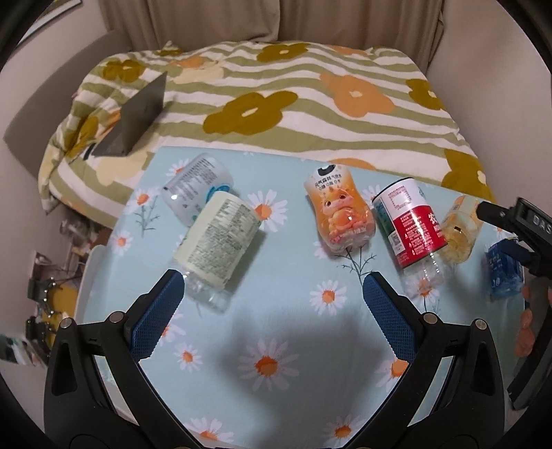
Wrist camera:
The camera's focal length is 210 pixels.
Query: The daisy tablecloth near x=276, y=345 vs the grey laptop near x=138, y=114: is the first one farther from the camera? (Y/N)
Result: N
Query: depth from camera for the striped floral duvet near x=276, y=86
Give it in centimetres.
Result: 67.0 centimetres
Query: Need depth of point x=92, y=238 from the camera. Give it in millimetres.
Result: 850 millimetres
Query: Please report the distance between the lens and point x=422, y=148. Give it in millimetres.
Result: 430 millimetres
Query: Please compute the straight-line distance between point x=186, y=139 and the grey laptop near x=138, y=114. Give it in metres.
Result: 0.220 metres
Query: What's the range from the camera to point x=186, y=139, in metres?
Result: 0.591 metres
